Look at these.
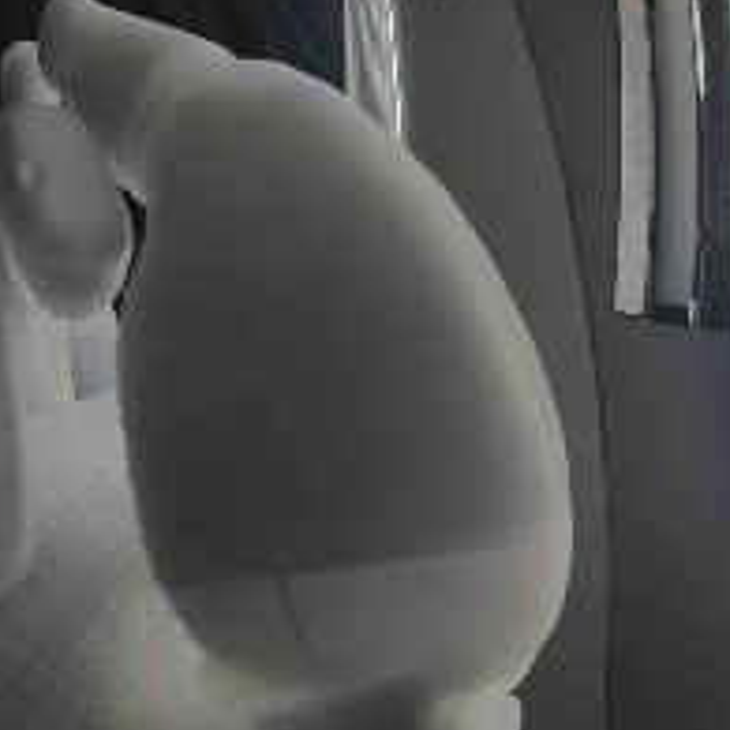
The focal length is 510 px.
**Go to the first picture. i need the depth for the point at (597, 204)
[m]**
1.55

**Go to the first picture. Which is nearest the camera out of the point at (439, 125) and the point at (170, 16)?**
point at (170, 16)

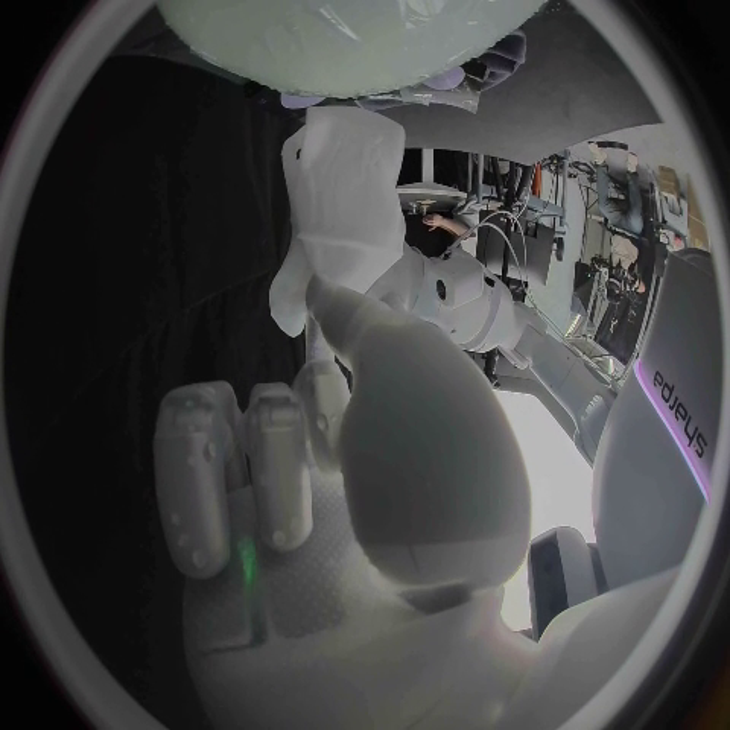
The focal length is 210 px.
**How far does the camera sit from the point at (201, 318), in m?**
0.47

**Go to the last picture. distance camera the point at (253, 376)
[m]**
0.72

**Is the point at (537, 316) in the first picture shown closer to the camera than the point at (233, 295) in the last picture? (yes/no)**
no

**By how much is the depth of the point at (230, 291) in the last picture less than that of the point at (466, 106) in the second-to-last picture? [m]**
1.24

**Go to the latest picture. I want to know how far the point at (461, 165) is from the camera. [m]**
1.28

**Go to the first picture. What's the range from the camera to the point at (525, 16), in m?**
1.77

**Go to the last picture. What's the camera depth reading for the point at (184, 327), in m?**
0.42

